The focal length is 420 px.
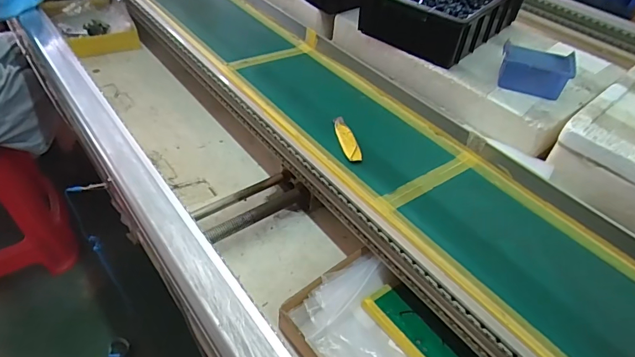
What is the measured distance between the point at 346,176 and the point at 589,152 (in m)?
0.307

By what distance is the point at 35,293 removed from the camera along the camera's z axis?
1.133 metres

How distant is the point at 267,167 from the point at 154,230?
10.69 inches

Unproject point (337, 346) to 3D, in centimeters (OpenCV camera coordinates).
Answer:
(2.3, 19.0, 47.6)

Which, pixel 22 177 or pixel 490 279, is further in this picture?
pixel 22 177

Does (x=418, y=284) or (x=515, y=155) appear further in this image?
(x=515, y=155)

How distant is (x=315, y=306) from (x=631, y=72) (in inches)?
23.13

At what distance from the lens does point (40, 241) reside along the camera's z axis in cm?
112.7

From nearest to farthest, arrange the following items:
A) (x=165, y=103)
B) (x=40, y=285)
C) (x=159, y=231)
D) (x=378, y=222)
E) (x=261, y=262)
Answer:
(x=159, y=231), (x=378, y=222), (x=261, y=262), (x=165, y=103), (x=40, y=285)

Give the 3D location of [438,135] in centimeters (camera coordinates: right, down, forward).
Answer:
(17.9, -6.4, 62.3)

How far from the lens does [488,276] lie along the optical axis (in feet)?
1.518

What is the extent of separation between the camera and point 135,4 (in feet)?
2.849

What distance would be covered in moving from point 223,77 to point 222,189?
0.188 metres

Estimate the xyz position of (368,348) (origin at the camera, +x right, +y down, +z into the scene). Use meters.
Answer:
(0.057, 0.191, 0.472)

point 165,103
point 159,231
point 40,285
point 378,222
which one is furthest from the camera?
point 40,285

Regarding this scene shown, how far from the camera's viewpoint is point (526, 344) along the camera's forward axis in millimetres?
402

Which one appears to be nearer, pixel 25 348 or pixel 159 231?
pixel 159 231

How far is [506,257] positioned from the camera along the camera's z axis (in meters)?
0.473

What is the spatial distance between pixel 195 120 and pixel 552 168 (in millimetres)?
590

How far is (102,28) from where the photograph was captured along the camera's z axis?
93.1 cm

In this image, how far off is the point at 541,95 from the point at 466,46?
13.8 cm

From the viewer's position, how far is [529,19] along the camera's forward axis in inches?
37.12

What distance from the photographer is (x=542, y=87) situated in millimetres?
610
